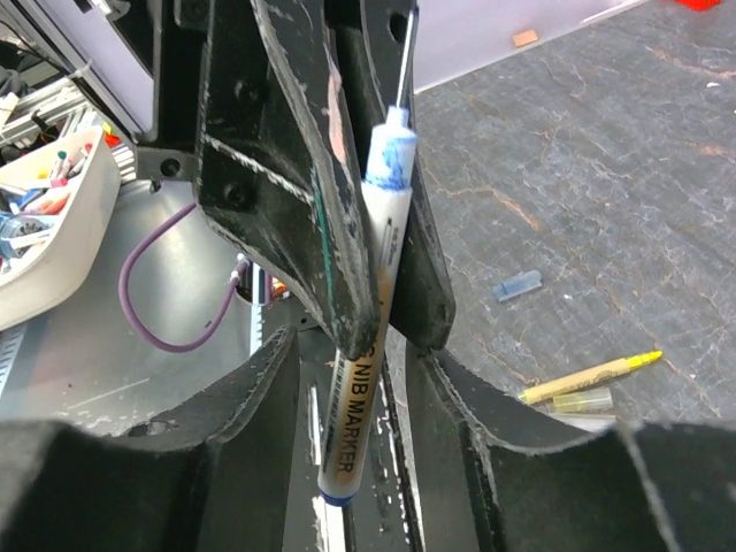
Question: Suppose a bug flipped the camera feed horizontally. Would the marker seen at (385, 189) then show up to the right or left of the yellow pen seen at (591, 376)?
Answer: right

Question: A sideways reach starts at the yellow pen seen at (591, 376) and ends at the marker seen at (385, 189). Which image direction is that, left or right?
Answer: left

